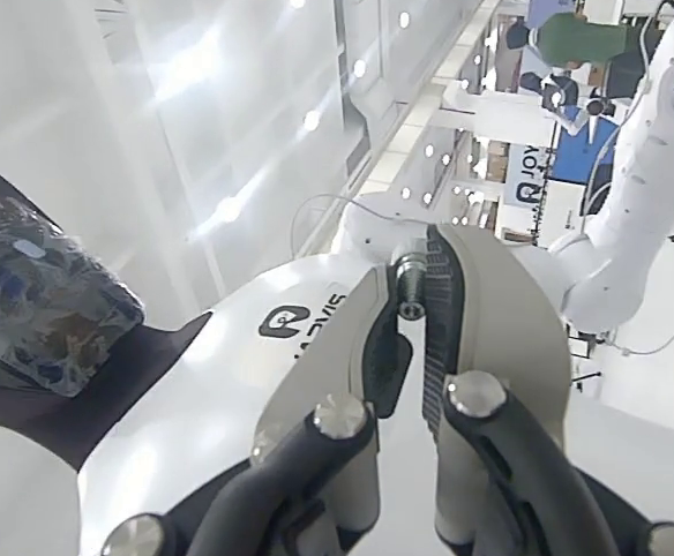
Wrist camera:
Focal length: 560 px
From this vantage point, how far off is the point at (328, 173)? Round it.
228 inches
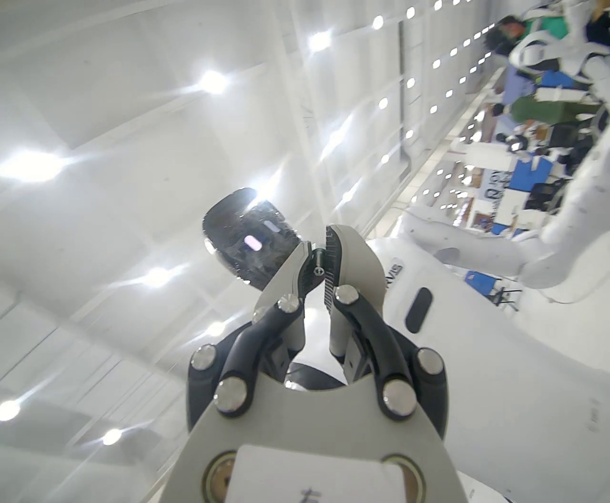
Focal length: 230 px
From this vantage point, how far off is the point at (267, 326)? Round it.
3 inches
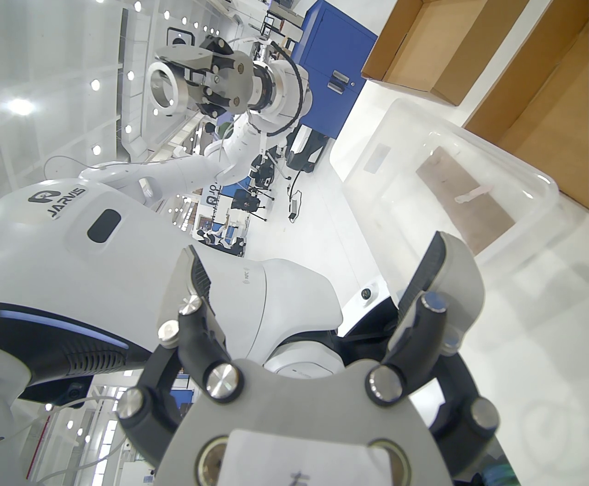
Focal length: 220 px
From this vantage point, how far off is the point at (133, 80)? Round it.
166 inches
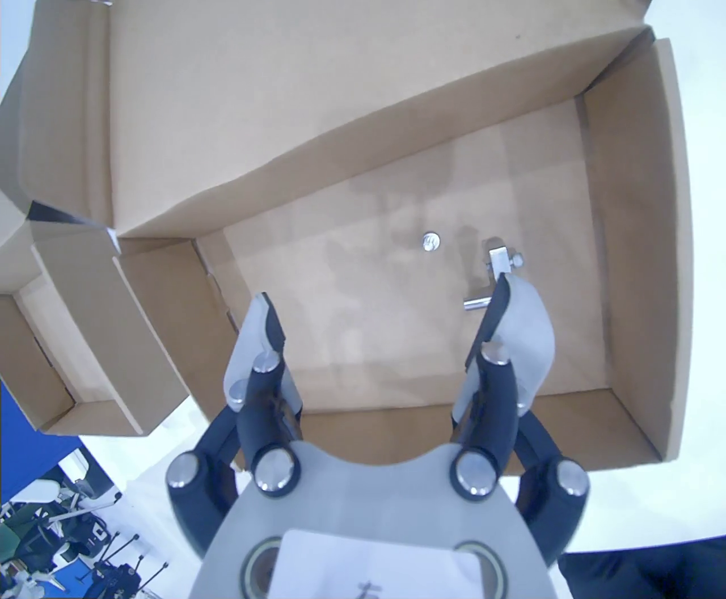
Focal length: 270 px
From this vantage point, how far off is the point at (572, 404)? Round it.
8 inches
